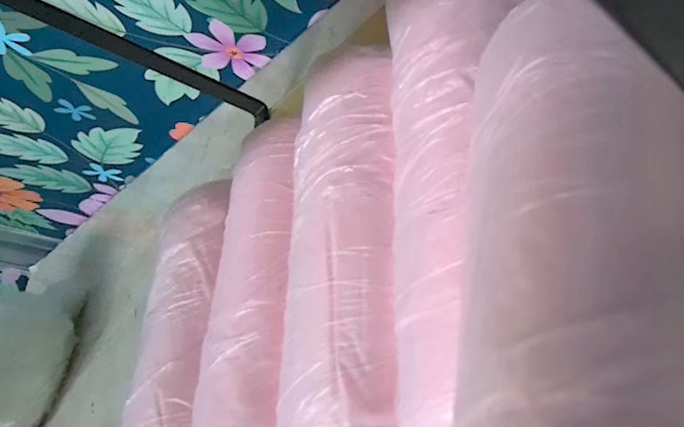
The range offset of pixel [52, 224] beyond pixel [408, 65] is 65.7 cm.
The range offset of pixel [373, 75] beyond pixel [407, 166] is 4.7 cm.
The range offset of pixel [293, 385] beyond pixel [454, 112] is 3.2 cm.
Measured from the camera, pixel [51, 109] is 62.7 cm away.
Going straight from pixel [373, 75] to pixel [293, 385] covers 9.5 cm.
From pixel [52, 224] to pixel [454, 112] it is 75.3 cm.
